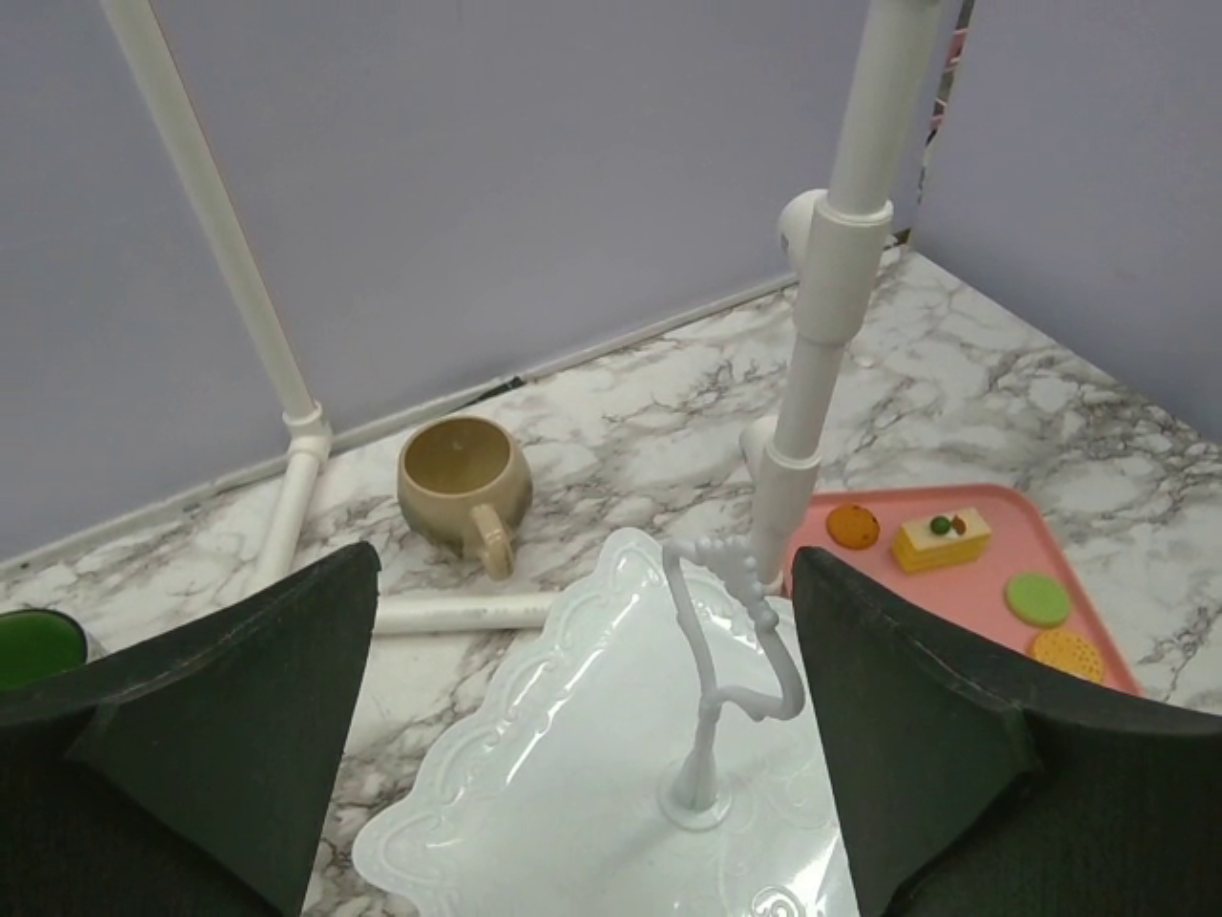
Measured from the camera, the orange round @ [850, 524] is 24 inches away.
Between the orange round @ [850, 524] and the green round @ [1037, 600], the distance is 6 inches.
At full length, the yellow cake slice @ [940, 539] measures close to 3 inches.
